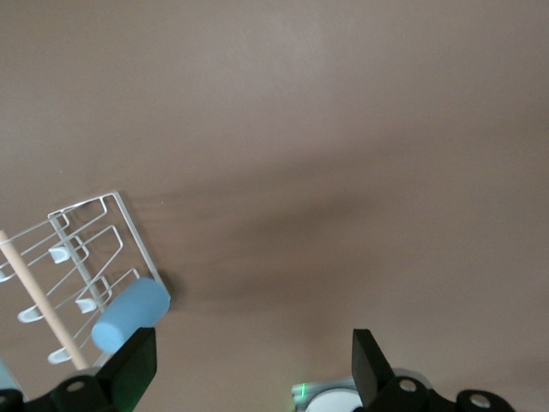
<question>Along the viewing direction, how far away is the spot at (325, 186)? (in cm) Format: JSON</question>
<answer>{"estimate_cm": 54.2}</answer>
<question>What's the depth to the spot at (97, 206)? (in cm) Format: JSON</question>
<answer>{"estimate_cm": 56.8}</answer>
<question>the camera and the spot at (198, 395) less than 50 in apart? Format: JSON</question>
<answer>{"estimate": true}</answer>
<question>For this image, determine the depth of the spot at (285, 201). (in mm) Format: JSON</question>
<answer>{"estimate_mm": 553}</answer>
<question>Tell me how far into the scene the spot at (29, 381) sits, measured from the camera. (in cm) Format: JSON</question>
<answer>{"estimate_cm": 71.3}</answer>
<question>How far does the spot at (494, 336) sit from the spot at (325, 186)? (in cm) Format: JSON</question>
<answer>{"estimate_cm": 44.3}</answer>
